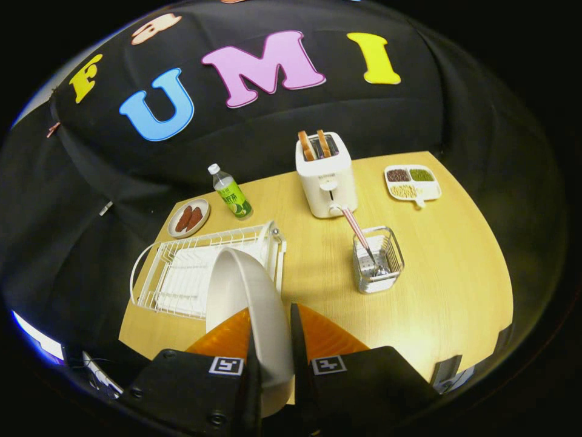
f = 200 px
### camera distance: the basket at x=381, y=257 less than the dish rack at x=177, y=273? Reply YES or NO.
YES

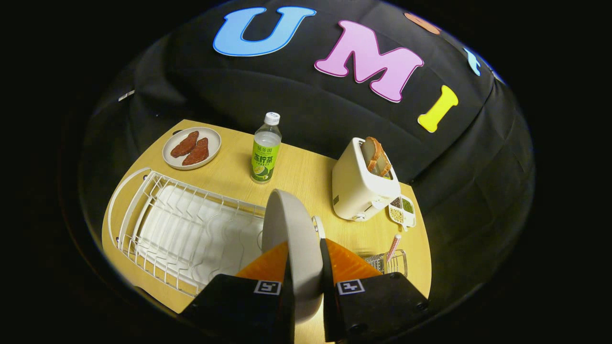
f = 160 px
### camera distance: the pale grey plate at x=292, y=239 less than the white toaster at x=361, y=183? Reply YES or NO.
YES

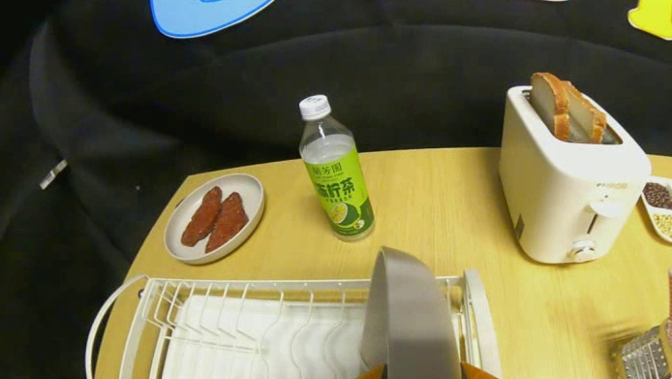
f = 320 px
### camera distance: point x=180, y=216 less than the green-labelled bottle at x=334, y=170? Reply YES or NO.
NO

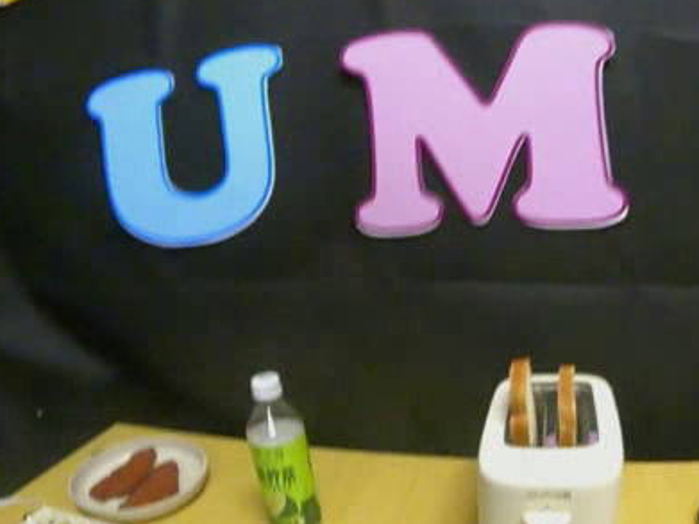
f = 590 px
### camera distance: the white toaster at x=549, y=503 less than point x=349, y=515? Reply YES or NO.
YES

